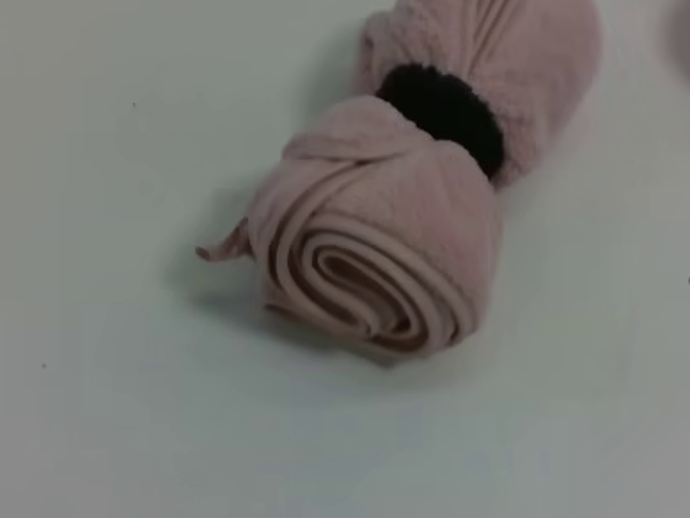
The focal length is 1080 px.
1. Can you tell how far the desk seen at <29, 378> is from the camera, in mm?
438 millimetres
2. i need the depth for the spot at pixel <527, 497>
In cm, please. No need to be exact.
40 centimetres
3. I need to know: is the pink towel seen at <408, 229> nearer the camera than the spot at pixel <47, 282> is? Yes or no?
Yes
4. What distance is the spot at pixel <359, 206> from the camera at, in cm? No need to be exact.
40 centimetres
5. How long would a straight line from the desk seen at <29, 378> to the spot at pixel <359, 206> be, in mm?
154 millimetres
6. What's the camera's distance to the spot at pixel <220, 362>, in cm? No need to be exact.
44 centimetres
